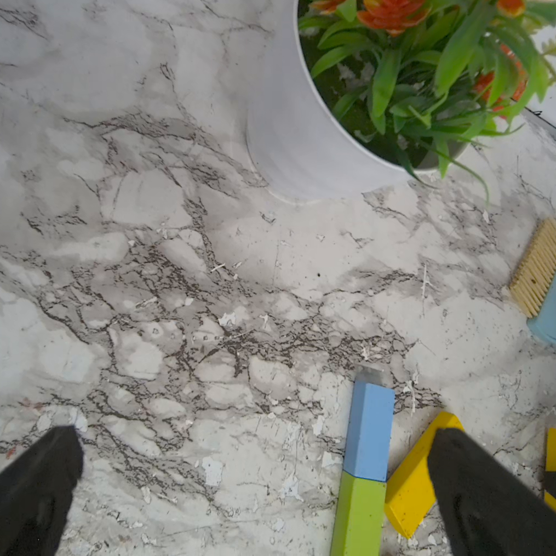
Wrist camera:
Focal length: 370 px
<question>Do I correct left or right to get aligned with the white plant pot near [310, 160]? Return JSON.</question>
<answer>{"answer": "right"}</answer>
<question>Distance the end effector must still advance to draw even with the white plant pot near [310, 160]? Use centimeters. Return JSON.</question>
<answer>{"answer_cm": 14.6}</answer>
